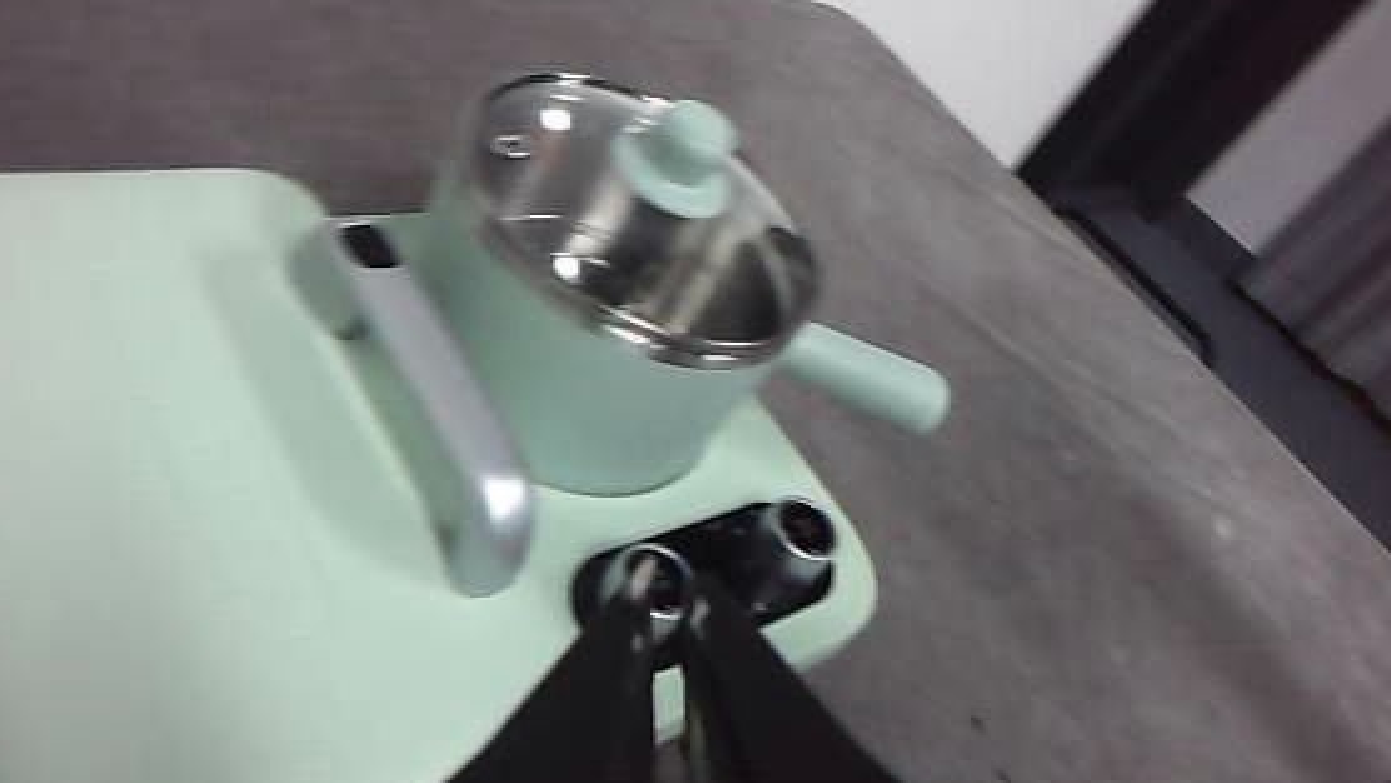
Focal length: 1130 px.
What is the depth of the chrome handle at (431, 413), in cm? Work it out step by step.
Actual size: about 13.6 cm
Edge pixels: (330, 220), (516, 575)
Apparent size = sqrt((516 - 330)^2 + (575 - 220)^2) = 401 px
Distance from the camera = focal length * actual size / apparent size = 1130 * 13.6 / 401 = 38.3 cm
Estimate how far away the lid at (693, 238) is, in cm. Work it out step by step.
Actual size: about 14.7 cm
Edge pixels: (478, 127), (811, 299)
Apparent size = sqrt((811 - 478)^2 + (299 - 127)^2) = 375 px
Distance from the camera = focal length * actual size / apparent size = 1130 * 14.7 / 375 = 44.3 cm
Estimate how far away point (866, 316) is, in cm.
75.7
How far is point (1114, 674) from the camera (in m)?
0.615
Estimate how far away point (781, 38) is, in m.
1.027
